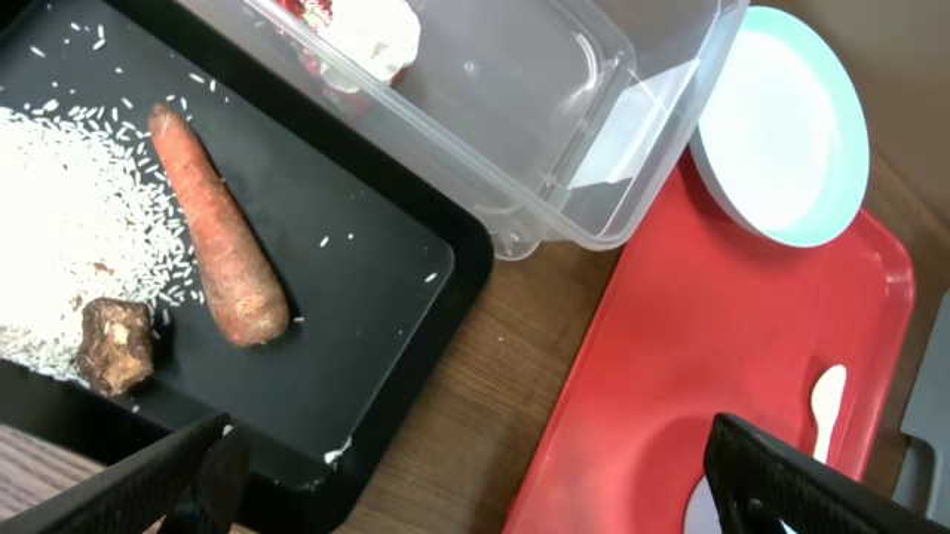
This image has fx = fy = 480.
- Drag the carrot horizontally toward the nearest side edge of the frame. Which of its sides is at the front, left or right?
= left
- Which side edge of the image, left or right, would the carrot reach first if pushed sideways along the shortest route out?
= left
